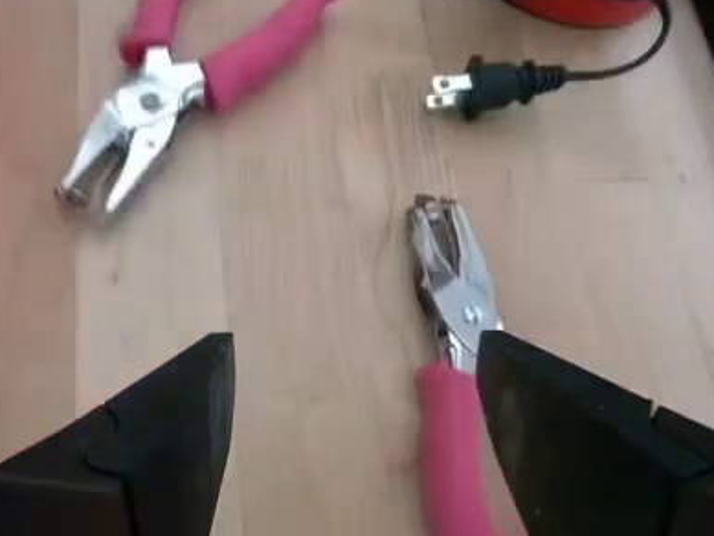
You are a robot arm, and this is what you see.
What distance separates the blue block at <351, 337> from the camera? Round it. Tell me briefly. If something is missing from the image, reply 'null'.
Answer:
null
